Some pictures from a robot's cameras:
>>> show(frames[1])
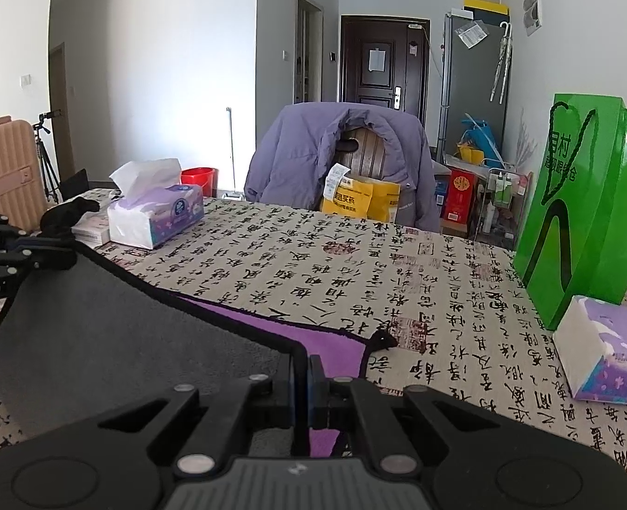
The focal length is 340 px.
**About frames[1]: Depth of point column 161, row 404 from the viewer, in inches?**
3 in

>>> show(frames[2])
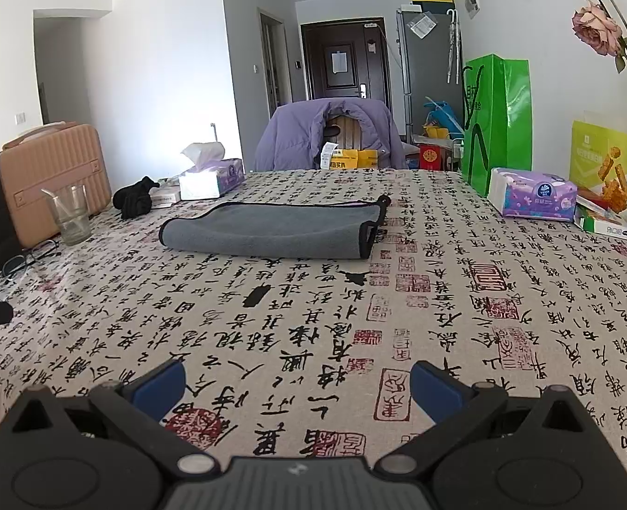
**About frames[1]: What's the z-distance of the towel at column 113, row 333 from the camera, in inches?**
7 in

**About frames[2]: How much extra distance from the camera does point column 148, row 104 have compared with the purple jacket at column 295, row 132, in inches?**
68 in

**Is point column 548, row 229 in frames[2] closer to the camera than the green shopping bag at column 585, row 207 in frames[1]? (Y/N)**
N

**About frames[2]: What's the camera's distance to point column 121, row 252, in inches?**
19 in

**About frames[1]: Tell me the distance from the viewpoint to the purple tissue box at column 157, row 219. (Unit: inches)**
18 in

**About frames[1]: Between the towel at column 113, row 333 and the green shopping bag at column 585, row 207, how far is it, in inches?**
17 in

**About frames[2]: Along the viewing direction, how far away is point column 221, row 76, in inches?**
107 in

